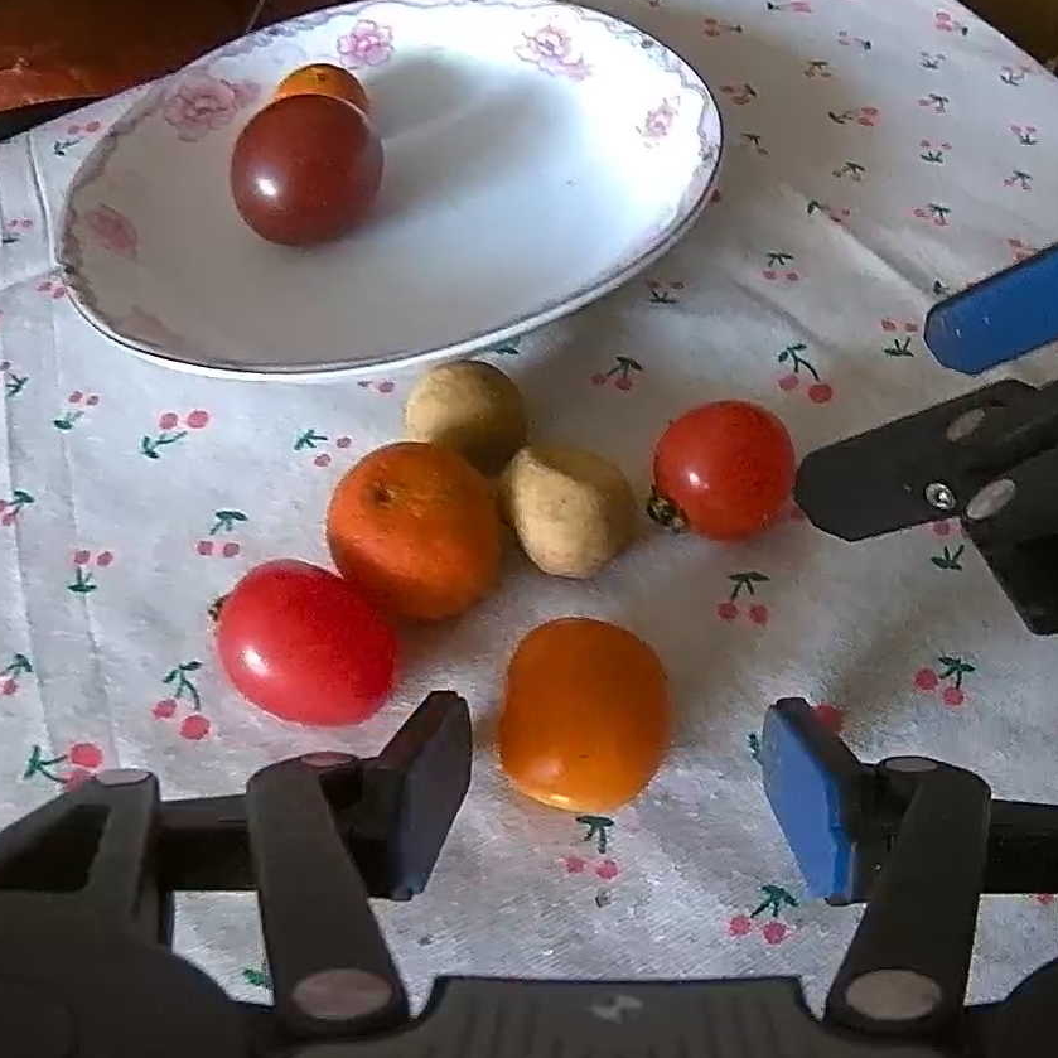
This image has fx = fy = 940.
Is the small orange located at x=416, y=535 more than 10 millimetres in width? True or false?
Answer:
true
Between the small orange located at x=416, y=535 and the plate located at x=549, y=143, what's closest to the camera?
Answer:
the small orange
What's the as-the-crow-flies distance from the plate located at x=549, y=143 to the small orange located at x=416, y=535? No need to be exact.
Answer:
0.15 metres
